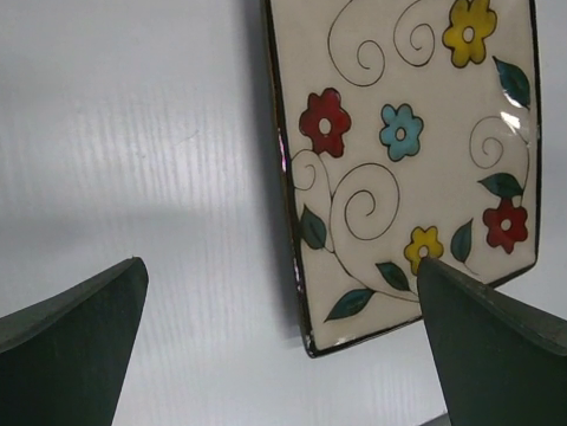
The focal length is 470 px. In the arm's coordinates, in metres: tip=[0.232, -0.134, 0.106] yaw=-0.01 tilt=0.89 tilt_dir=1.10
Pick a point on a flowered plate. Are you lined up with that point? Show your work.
Flowered plate: pixel (406, 70)
Going straight down, the gripper lands at: (186, 227)
Error right in the picture ≈ 0.134 m
Error up in the picture ≈ 0.088 m
Picture right, in the arm's axes = (cos(yaw), sin(yaw)) = (cos(-0.01), sin(-0.01)) = (1.000, -0.010)
Picture up, in the arm's axes = (-sin(yaw), cos(yaw)) = (0.010, 1.000)
Move = error right · picture right + error up · picture up = 0.134 · (1.000, -0.010) + 0.088 · (0.010, 1.000) = (0.135, 0.087) m
Target = tip + move = (0.232, -0.134) + (0.135, 0.087) = (0.367, -0.047) m
Length of the move = √(0.135² + 0.087²) = 0.161 m
Lined up (within 0.02 m)? 0.161 ≥ 0.02, so no
